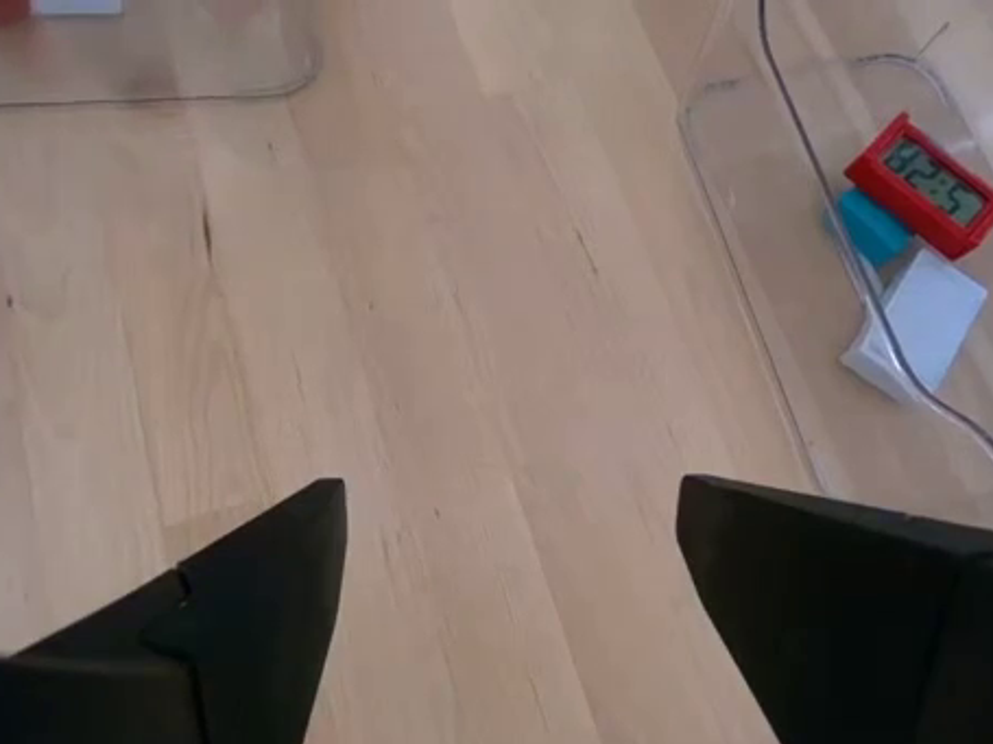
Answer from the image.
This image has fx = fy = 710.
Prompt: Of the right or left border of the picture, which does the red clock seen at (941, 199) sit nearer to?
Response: right

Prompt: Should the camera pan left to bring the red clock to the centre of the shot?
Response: no

